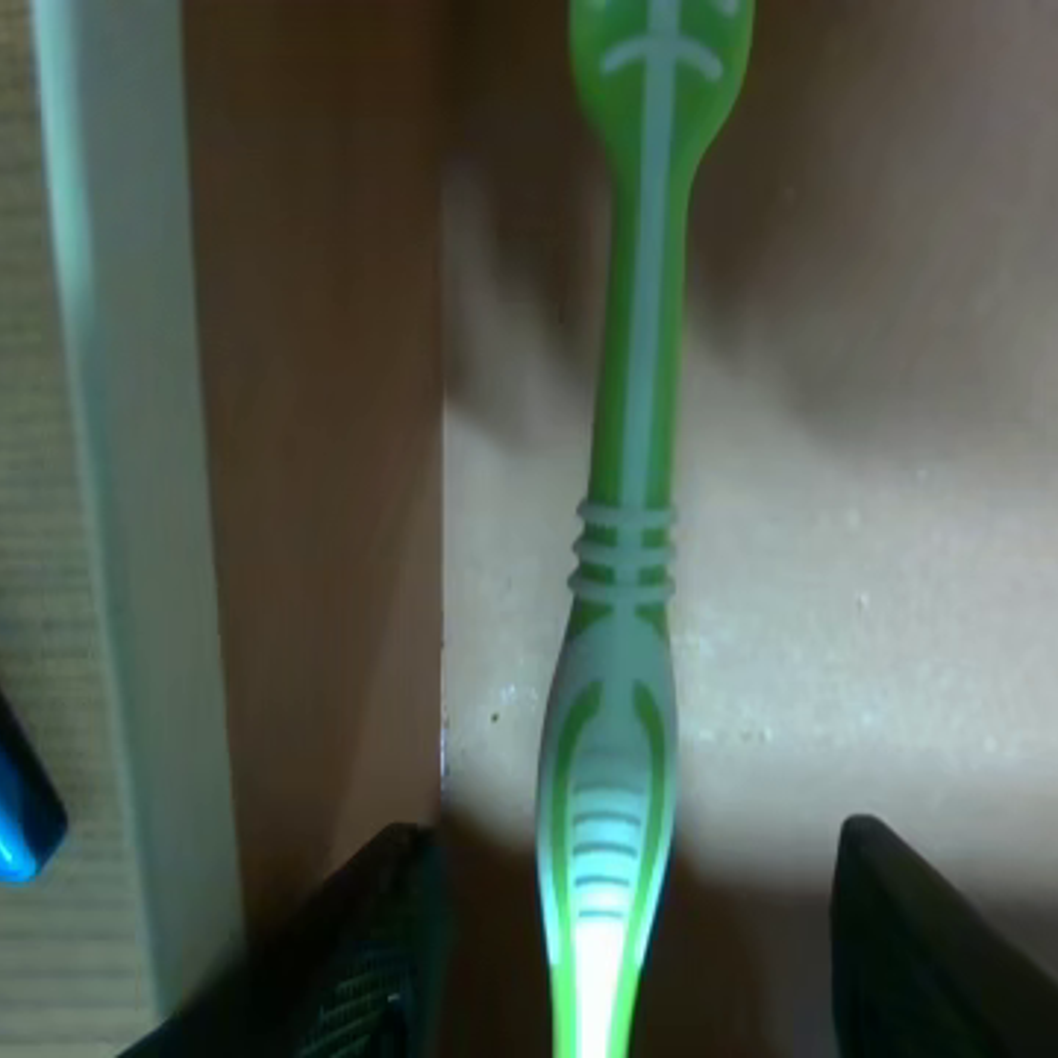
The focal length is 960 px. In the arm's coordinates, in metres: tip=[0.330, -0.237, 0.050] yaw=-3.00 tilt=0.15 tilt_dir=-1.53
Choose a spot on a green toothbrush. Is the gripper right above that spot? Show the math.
Green toothbrush: pixel (589, 850)
Spot straight below the gripper: (603, 867)
Error right in the image ≈ -0.001 m
Error up in the image ≈ 0.007 m
Image right, in the arm's axes = (cos(yaw), sin(yaw)) = (cos(-3.00), sin(-3.00)) = (-0.990, -0.141)
Image up, in the arm's axes = (-sin(yaw), cos(yaw)) = (0.141, -0.990)
Move = error right × image right + error up × image up = -0.001 × (-0.990, -0.141) + 0.007 × (0.141, -0.990) = (0.002, -0.007) m
Target = tip + move = (0.330, -0.237) + (0.002, -0.007) = (0.332, -0.244) m
Distance to move = √(0.002² + (-0.007)²) = 0.007 m
Lined up (within 0.02 m)? 0.007 < 0.02, so yes
